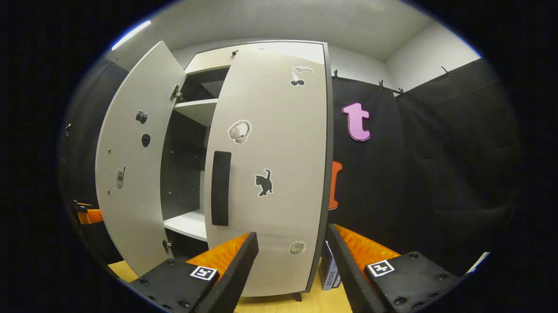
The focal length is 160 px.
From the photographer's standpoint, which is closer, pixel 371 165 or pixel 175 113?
pixel 175 113

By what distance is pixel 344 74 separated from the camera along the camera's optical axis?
1.533 m

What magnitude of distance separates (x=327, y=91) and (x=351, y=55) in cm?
214.2

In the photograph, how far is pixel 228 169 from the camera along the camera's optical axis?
329 millimetres

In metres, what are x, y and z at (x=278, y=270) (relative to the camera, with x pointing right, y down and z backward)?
(-0.007, 0.361, -0.323)

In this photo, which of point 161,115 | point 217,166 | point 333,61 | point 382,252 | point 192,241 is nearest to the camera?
point 382,252

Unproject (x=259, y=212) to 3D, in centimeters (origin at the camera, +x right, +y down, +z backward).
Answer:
(-4.7, 15.0, -34.6)

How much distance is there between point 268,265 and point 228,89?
55.4cm

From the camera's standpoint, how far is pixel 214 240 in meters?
0.322

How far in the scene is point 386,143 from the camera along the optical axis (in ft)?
2.828

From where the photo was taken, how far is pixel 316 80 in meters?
0.397

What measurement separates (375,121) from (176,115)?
3.689 feet

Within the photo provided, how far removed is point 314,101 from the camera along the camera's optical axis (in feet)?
1.269

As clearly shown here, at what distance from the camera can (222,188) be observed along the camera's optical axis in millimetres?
324

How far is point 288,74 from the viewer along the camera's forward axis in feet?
1.302

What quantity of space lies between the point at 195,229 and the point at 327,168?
0.477m

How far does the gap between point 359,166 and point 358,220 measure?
38.7 cm

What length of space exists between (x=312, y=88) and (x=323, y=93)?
0.034 meters

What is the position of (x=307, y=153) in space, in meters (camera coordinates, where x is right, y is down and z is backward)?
(0.069, -0.009, -0.369)

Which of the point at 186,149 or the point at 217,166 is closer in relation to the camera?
the point at 217,166

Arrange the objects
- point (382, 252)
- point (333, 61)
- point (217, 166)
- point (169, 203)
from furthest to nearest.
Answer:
point (333, 61) → point (169, 203) → point (217, 166) → point (382, 252)

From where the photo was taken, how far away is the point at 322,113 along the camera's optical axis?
1.255 feet

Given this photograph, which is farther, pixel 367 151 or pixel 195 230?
pixel 367 151
